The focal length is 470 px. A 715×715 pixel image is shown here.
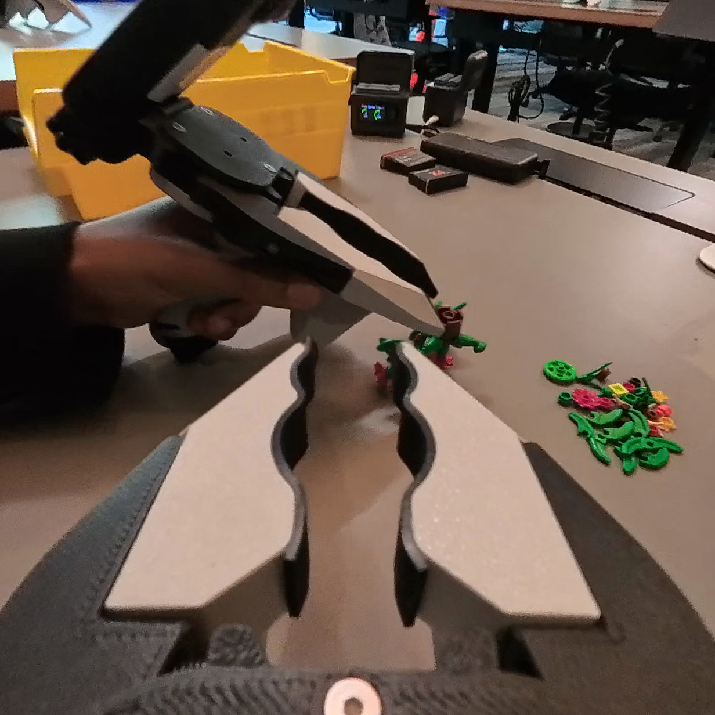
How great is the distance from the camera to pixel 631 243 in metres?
0.429

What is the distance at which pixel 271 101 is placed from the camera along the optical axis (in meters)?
0.447

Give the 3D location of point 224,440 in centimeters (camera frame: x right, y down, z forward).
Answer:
(-2.7, 1.7, 9.2)

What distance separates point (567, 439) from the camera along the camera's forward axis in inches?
9.51

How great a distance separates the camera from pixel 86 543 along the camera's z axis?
0.070 m

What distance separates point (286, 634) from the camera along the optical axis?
0.163 metres

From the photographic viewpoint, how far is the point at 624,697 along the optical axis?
0.171 feet

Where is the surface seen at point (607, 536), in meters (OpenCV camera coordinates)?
(0.039, 0.029, 0.072)

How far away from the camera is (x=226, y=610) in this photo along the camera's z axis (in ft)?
0.203

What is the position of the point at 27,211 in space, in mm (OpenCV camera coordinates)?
(-303, -131, 438)

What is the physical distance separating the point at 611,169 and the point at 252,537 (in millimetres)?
663

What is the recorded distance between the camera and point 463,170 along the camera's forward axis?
570 mm

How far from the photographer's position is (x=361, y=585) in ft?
0.581
